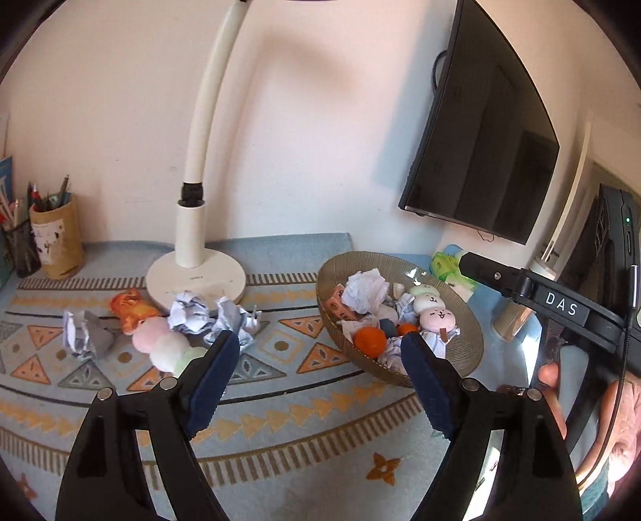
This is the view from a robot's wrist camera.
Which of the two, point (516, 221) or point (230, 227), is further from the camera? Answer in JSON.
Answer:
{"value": "point (516, 221)"}
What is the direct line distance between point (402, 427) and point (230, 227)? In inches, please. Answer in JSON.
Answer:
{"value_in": 16.4}
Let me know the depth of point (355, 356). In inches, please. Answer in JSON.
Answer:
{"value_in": 9.7}
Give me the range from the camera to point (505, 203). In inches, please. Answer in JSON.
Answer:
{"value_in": 23.1}
